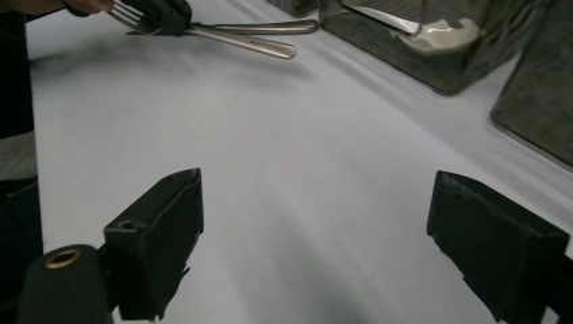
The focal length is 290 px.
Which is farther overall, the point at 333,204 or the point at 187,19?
the point at 187,19

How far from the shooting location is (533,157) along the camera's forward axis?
6.35 inches

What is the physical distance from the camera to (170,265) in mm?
72

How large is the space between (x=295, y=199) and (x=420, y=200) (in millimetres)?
68

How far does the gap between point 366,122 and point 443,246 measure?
0.401 feet

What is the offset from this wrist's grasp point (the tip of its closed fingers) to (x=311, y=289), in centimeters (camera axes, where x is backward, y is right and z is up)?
(-2.6, 0.3, -5.4)

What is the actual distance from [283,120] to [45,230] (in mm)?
172

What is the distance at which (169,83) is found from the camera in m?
0.27

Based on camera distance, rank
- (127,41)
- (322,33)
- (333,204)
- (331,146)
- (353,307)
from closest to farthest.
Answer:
(353,307) < (333,204) < (331,146) < (322,33) < (127,41)

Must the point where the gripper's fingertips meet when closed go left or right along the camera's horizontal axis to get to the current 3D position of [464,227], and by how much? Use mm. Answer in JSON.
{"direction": "right", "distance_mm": 39}

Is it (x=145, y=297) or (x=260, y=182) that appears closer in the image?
(x=145, y=297)

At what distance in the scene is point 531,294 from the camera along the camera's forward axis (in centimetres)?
6.3

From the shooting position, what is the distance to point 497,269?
68mm

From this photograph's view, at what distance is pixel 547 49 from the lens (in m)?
0.13

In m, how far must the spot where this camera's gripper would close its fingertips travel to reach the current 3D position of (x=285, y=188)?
0.07

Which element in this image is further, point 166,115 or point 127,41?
point 127,41

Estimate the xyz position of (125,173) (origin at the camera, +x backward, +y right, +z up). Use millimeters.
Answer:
(-207, -114, -8)

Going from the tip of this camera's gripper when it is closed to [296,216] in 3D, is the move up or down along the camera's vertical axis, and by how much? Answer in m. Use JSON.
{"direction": "down", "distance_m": 0.024}

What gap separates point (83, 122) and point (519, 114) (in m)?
0.32

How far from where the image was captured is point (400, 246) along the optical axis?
0.14 m

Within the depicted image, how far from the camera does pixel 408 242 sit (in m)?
0.14

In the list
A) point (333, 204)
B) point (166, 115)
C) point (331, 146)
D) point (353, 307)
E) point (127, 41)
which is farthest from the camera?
point (127, 41)

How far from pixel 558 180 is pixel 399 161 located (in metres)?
0.08

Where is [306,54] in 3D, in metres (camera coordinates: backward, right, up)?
(-0.258, 0.017, 0.095)

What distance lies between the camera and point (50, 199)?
205 mm

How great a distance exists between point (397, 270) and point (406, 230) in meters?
0.02

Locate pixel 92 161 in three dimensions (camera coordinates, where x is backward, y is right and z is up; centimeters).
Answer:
(-22.1, -14.7, 0.1)
